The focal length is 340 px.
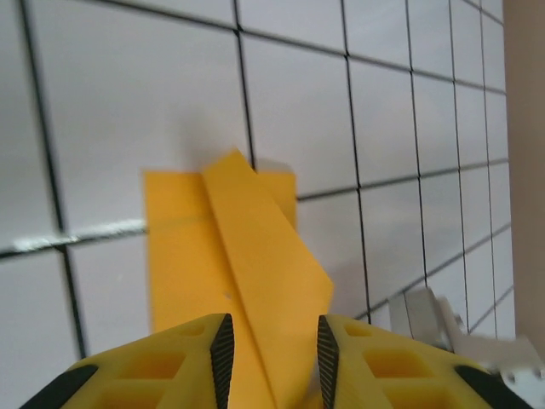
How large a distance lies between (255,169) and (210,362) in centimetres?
13.9

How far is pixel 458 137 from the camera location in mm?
388

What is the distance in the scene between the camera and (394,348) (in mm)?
70

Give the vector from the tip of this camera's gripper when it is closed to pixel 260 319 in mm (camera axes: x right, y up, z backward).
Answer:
(-8, -31, -99)

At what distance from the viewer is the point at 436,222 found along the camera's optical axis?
0.350 metres

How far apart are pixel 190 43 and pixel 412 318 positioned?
17.5 cm

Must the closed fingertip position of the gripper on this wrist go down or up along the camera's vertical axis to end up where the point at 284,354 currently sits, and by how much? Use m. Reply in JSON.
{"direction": "down", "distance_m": 0.055}

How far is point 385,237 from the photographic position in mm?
286

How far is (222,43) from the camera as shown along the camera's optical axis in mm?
181

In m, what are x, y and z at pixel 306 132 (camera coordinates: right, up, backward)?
(0.023, 0.049, -0.223)

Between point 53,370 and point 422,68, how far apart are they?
0.367 metres

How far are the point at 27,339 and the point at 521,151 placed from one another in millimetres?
685

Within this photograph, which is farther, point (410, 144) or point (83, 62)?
point (410, 144)

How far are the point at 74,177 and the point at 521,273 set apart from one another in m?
0.695

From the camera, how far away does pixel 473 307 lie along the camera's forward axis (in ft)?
1.373

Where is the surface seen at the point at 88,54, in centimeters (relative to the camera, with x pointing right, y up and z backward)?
(-7.6, 6.4, -13.9)

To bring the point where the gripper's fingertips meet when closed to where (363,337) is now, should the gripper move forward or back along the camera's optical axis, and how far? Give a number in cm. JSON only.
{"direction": "back", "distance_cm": 1.9}

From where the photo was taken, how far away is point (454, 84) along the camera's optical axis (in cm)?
38.1

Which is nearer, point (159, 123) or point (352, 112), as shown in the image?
point (159, 123)

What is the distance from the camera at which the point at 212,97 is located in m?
0.177

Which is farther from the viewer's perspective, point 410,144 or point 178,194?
point 410,144

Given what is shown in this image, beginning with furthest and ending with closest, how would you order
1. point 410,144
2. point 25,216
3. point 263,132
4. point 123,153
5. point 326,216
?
point 410,144 → point 326,216 → point 263,132 → point 123,153 → point 25,216

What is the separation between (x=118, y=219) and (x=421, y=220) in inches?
11.01

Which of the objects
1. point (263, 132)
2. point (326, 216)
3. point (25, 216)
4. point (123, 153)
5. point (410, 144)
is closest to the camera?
point (25, 216)

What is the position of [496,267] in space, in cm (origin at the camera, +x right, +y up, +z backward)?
(32.1, -8.6, -47.6)

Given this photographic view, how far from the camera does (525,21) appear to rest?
0.541 m

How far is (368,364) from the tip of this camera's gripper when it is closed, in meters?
0.030
